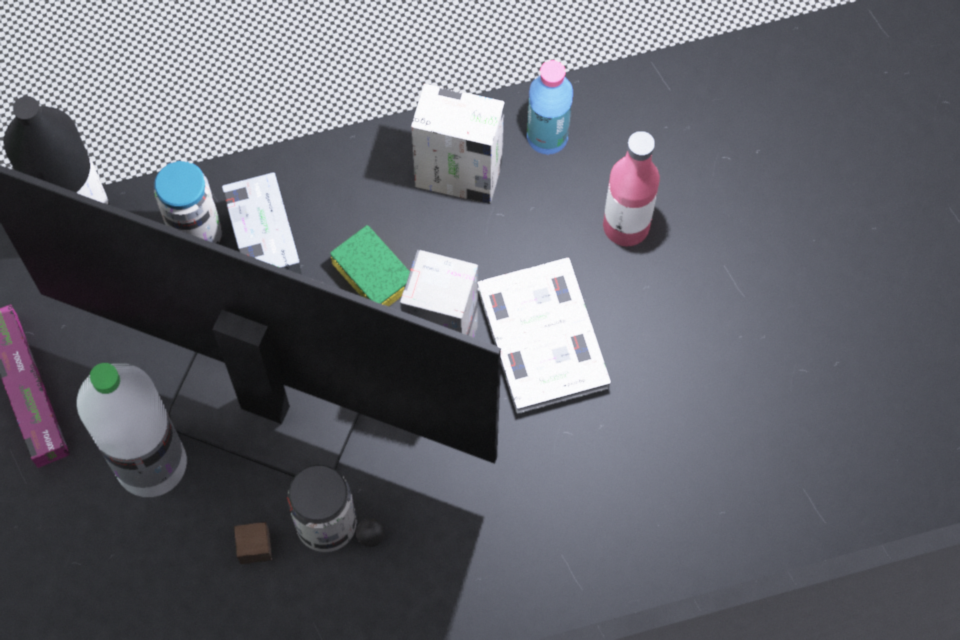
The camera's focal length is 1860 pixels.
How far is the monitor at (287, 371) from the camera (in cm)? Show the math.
True size ≈ 59.3 cm
Endpoints: (33, 279), (497, 448)
Size in pixels = √((497 - 33)² + (448 - 279)²) = 494 px
Depth = focal length × true size / size in pixels = 1860 × 59.3 / 494 = 223.3 cm
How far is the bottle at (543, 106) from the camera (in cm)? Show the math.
True size ≈ 5.2 cm
Endpoints: (529, 105), (570, 109)
Size in pixels = √((570 - 529)² + (109 - 105)²) = 41 px
Depth = focal length × true size / size in pixels = 1860 × 5.2 / 41 = 235.9 cm
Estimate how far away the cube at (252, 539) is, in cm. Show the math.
True size ≈ 4.5 cm
Endpoints: (250, 524), (255, 562)
Size in pixels = √((255 - 250)² + (562 - 524)²) = 38 px
Depth = focal length × true size / size in pixels = 1860 × 4.5 / 38 = 220.3 cm
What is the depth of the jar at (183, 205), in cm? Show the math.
True size ≈ 6.3 cm
Endpoints: (162, 213), (211, 197)
Size in pixels = √((211 - 162)² + (213 - 197)²) = 52 px
Depth = focal length × true size / size in pixels = 1860 × 6.3 / 52 = 225.3 cm
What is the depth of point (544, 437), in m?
2.289
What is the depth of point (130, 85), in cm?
348.4
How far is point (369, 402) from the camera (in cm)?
215.7
